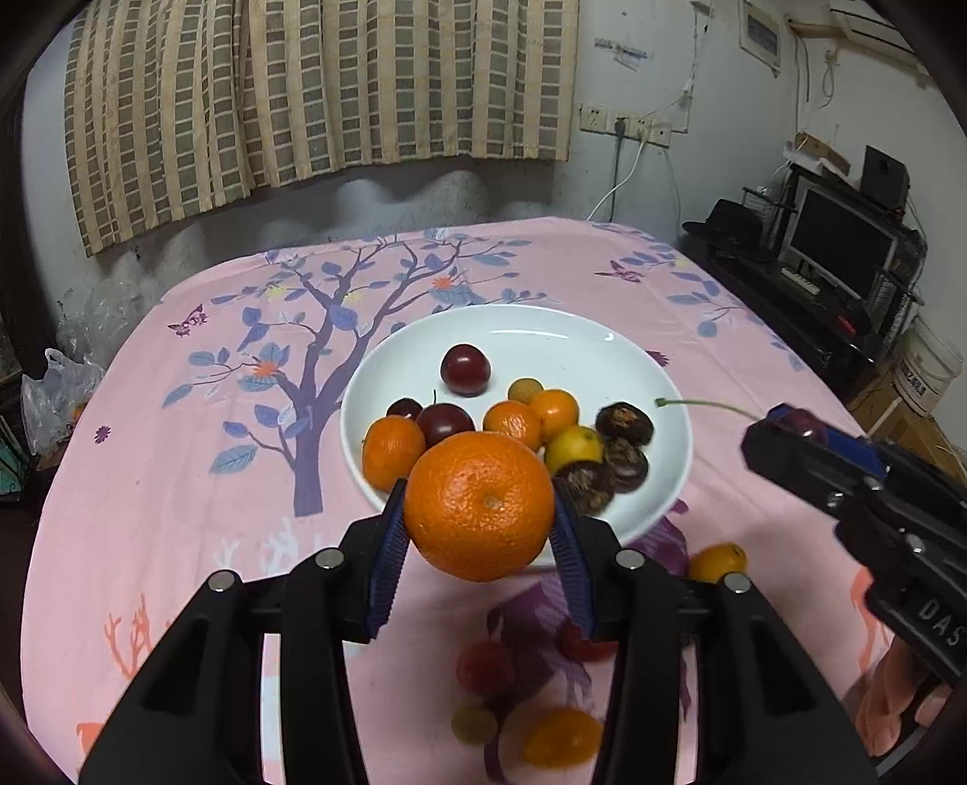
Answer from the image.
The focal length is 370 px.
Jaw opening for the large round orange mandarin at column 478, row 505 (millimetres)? Close to 42 mm.
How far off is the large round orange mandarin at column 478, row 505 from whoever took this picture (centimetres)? The depth is 9 cm.
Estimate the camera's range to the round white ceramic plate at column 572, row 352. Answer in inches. 13 in from the camera.
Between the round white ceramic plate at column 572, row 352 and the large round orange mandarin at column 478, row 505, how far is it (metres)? That's roughly 0.27 m.
